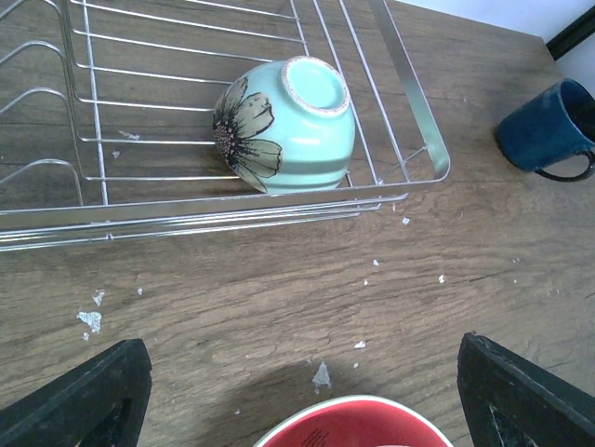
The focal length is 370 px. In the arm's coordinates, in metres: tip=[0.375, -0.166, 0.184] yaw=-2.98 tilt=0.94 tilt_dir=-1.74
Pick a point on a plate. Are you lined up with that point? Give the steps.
Plate: pixel (352, 425)
Where the gripper would land if lowered vertically: (197, 381)
Offset right in the image ≈ 0.099 m
Offset up in the image ≈ -0.027 m
Image right, in the arm's axes = (cos(yaw), sin(yaw)) = (cos(-2.98), sin(-2.98)) = (-0.987, -0.161)
Image up, in the arm's axes = (-sin(yaw), cos(yaw)) = (0.161, -0.987)
Move = offset right × image right + offset up × image up = 0.099 × (-0.987, -0.161) + (-0.027) × (0.161, -0.987) = (-0.102, 0.011) m
Target = tip + move = (0.375, -0.166) + (-0.102, 0.011) = (0.273, -0.155) m
Length of the move = √((-0.102)² + 0.011²) = 0.103 m
Lined up (within 0.02 m)? 0.103 ≥ 0.02, so no
